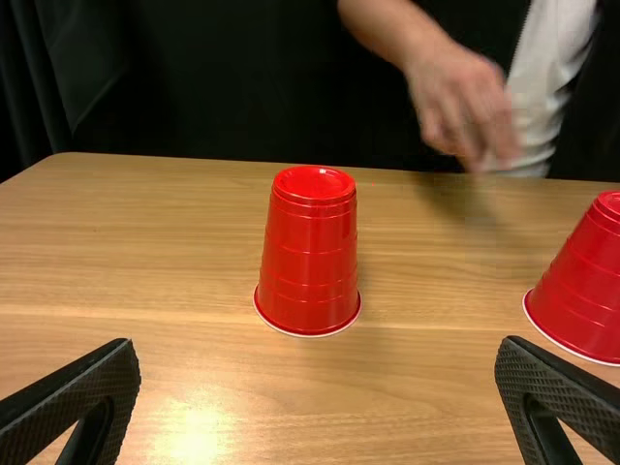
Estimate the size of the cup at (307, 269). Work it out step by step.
Real size ~ 13.4 cm
Edge pixels: (307, 166), (307, 336)
Size in pixels = 336 - 166 = 170 px
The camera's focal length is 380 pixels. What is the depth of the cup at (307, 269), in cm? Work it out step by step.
Distance from the camera = focal length * real size / size in pixels = 380 * 13.4 / 170 = 30.0 cm
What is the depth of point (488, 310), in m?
0.337
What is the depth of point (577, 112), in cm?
61.3
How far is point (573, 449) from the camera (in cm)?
6.0
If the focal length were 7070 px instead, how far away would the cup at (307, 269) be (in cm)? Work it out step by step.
Distance from the camera = focal length * real size / size in pixels = 7070 * 13.4 / 170 = 557.3 cm
